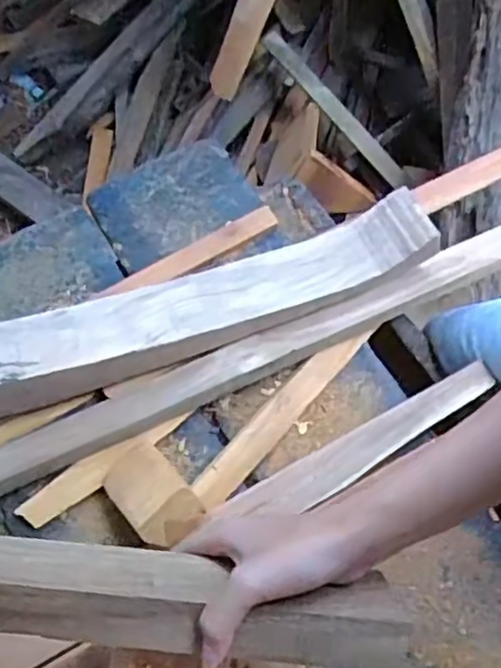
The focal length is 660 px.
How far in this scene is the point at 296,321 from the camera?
67.4 cm

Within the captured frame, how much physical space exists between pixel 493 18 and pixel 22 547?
3.297 ft

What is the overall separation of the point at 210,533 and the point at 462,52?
1049 millimetres

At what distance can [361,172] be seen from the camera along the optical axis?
1.329 meters

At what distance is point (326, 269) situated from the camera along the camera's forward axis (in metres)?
0.684

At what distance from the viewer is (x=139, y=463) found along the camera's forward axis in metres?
0.621

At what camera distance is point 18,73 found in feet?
5.034

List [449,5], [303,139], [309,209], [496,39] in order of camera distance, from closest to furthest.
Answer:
[309,209] → [496,39] → [449,5] → [303,139]

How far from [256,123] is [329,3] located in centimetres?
29.2

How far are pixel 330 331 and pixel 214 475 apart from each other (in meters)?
0.187

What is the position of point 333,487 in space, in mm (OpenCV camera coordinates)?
(78, 145, 622)

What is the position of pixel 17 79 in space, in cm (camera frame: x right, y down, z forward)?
(-53.7, -58.6, 154.1)

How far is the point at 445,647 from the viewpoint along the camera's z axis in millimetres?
588

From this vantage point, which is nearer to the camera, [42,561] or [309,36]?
[42,561]

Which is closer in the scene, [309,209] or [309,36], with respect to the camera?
[309,209]

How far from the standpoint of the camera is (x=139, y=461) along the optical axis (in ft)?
2.045

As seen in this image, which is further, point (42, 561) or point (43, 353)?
point (43, 353)

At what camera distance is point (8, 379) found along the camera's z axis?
0.615 meters

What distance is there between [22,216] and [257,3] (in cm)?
67.1

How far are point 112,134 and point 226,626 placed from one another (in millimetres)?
1307

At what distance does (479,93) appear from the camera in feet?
3.625

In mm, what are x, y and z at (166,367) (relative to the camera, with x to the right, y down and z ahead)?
(-85, 34, 669)

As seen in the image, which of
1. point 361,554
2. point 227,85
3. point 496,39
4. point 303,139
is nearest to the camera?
point 361,554
